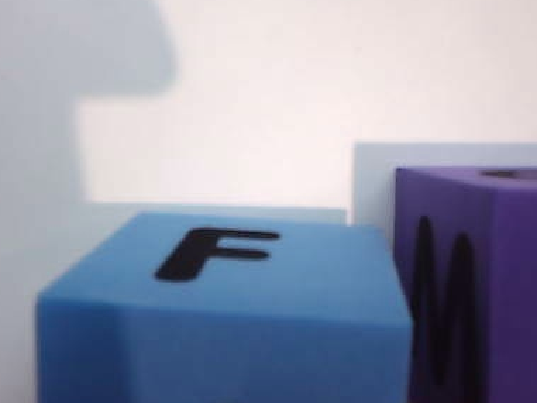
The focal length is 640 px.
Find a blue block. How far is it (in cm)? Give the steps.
Position in the image: (223, 358)
Endpoints: (38, 372), (406, 372)
Span in pixels = 406 - 38 = 368 px
Actual span ≈ 4.8 cm
Depth = focal length × actual span / span in pixels = 640 × 4.8 / 368 = 8.3 cm
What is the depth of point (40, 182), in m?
0.137
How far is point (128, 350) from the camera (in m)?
0.084
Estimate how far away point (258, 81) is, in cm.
14.0
